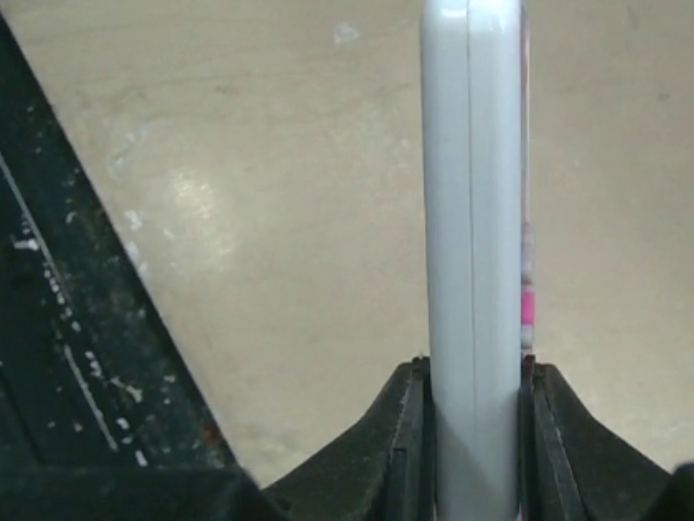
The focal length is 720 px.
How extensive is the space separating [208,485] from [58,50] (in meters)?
0.475

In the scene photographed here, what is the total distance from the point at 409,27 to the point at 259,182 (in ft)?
0.496

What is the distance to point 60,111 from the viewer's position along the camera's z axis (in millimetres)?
450

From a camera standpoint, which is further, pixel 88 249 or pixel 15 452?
pixel 88 249

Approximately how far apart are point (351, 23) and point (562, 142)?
163 mm

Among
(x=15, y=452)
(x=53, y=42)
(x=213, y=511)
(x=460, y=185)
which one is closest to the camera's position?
(x=213, y=511)

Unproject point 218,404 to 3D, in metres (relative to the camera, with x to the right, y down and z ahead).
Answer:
(-0.066, 0.077, 0.408)

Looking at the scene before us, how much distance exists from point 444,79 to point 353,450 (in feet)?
0.189

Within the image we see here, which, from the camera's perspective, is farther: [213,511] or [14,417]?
[14,417]

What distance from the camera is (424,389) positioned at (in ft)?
0.390

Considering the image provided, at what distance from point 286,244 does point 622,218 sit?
0.723ft

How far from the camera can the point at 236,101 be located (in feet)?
1.511

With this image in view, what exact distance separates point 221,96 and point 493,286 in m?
0.372

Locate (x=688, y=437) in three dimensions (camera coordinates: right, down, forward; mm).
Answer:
(212, 112, 419)

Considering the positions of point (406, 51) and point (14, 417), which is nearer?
point (14, 417)

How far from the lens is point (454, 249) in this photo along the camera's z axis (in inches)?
4.62

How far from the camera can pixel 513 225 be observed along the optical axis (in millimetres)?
116

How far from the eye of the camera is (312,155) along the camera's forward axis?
1.487ft

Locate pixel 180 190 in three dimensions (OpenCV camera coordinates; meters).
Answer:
(-0.094, -0.041, 0.442)

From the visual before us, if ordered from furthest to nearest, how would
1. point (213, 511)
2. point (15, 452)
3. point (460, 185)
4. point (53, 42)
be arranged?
point (53, 42) > point (15, 452) > point (460, 185) > point (213, 511)

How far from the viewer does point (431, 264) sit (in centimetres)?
12.1

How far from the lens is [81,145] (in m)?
0.444

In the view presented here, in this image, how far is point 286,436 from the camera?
0.406 metres
